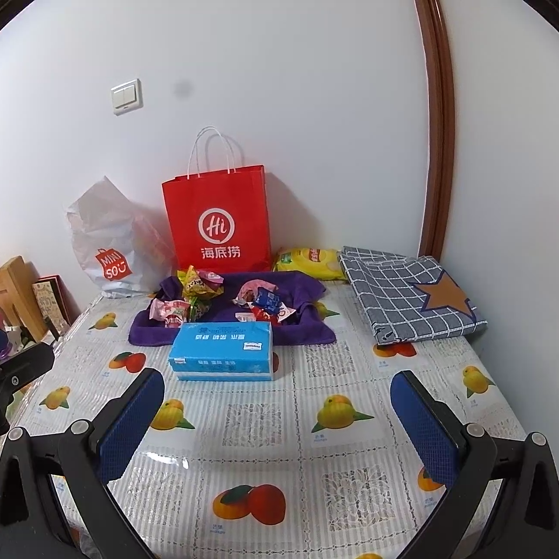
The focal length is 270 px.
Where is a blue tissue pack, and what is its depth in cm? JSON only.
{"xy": [206, 350], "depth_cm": 38.0}
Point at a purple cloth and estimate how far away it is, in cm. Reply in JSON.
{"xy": [299, 290], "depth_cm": 57.0}
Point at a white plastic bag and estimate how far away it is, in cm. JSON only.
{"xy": [121, 253], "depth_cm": 55.7}
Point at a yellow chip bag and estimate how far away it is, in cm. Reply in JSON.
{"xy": [319, 263], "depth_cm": 65.1}
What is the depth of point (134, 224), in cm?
55.3
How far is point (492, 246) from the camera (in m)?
0.42
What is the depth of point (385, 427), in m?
0.30
